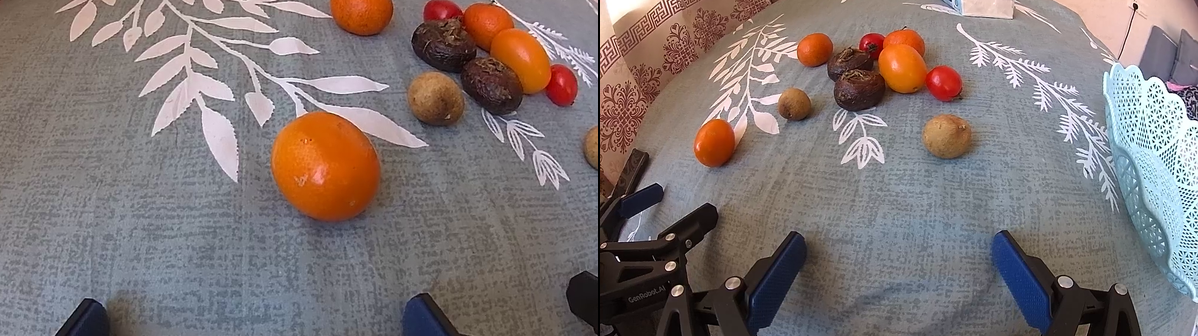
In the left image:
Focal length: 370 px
spatial distance the tangerine at x=361, y=6 to the grey-green tablecloth at x=82, y=173 (cm)	17.7
greater camera distance (the tangerine at x=361, y=6, the large orange at x=325, y=166)	tangerine
breadth of the large orange at x=325, y=166 (cm)	3.9
